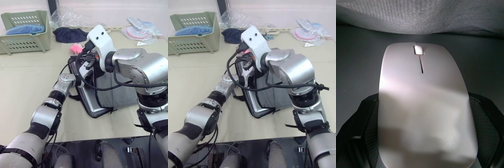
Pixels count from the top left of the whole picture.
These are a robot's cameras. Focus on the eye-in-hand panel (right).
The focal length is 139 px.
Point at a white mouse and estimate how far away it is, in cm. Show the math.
Position in the image: (421, 91)
Edges: (378, 105), (469, 105)
Size in the image = 469 − 378 = 91 px
Real size ≈ 5.2 cm
Distance from the camera = focal length × real size / size in the image = 139 × 5.2 / 91 = 7.9 cm
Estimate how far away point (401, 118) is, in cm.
7.3
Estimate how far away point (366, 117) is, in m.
0.066
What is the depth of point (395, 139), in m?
0.071
